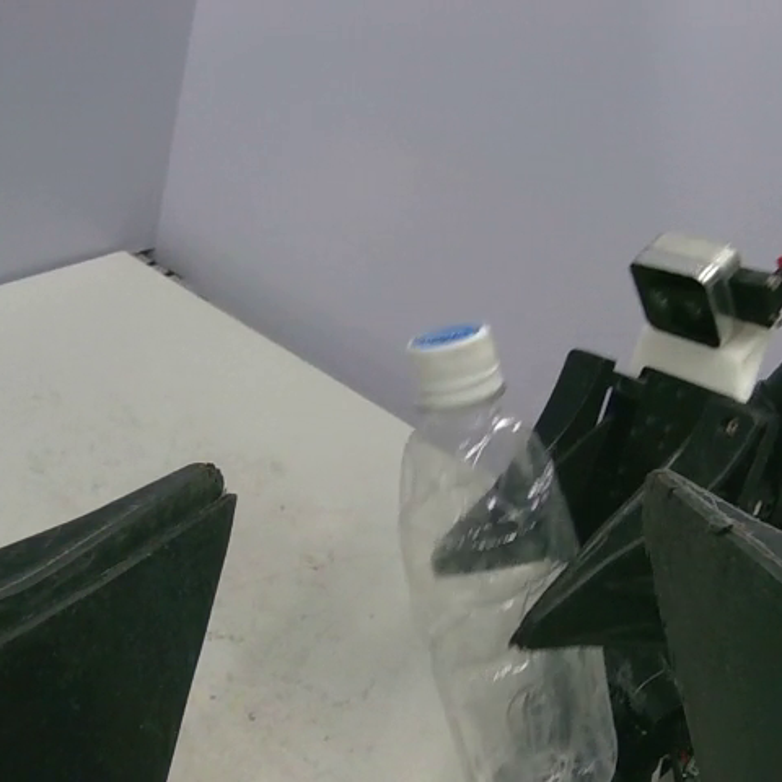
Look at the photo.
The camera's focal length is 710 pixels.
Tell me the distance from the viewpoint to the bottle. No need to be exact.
25 centimetres
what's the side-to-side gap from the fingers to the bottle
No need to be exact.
2 centimetres to the right
